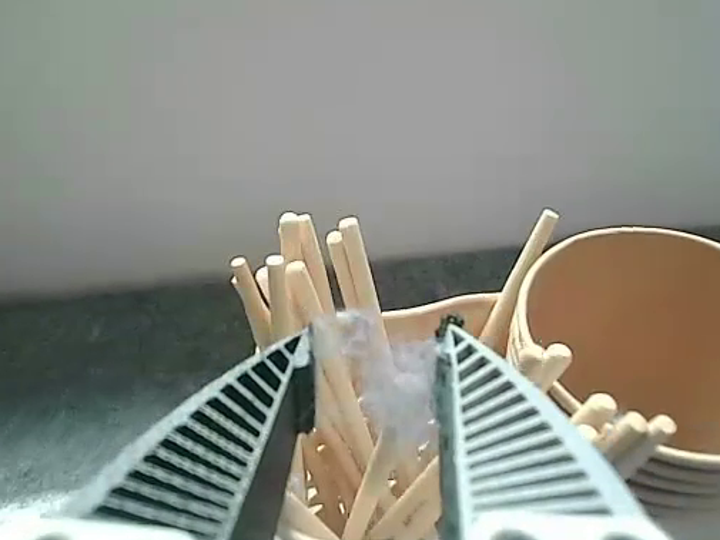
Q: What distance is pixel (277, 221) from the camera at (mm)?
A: 409 millimeters
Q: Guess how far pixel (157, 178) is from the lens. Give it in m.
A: 0.370 meters
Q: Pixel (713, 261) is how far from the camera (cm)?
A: 18.7 centimeters
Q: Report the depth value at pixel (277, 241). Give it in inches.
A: 16.6 inches
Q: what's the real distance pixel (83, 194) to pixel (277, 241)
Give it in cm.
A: 12.1 centimeters
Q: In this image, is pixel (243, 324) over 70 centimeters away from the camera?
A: nope
